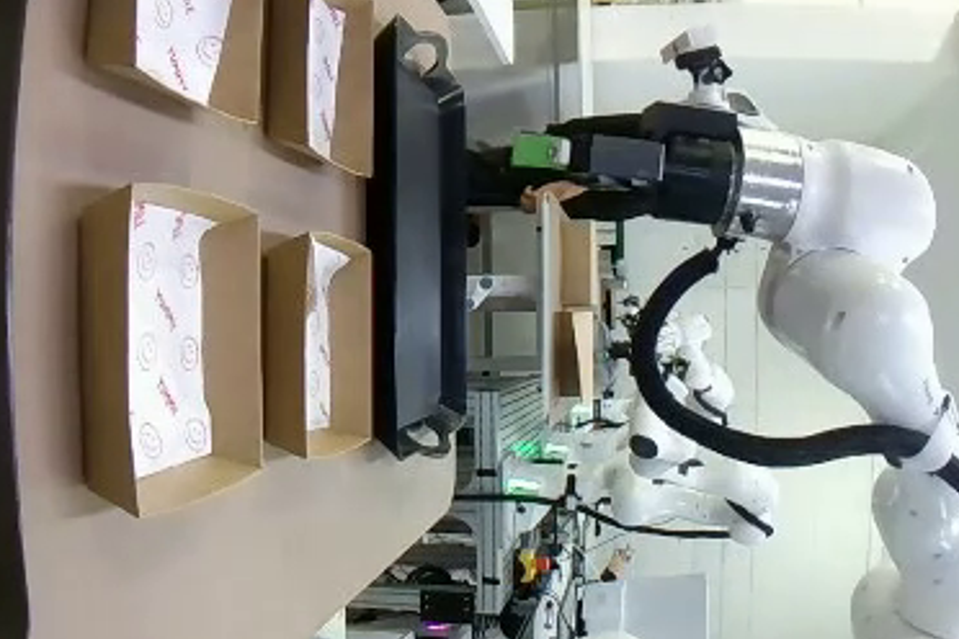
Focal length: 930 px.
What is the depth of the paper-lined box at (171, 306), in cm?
45.9
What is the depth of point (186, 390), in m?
0.48
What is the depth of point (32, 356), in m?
0.36
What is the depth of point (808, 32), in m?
4.07
